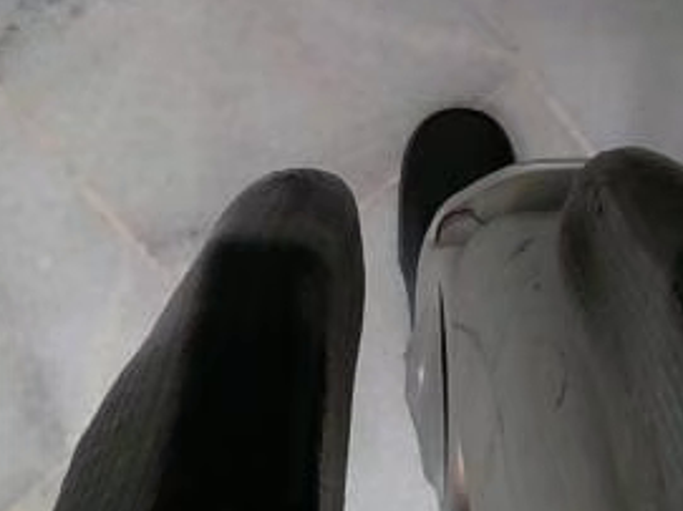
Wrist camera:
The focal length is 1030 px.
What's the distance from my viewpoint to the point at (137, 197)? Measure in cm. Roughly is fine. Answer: It's about 66 centimetres away.
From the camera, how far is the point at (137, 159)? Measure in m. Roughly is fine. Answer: Depth: 0.66 metres.
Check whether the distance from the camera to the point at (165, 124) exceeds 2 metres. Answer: no
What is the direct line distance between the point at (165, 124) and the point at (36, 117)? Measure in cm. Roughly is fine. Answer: roughly 8 centimetres
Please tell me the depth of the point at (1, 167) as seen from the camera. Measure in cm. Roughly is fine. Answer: 67 centimetres from the camera.
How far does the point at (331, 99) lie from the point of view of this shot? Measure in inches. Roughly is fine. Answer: It's roughly 25 inches from the lens.
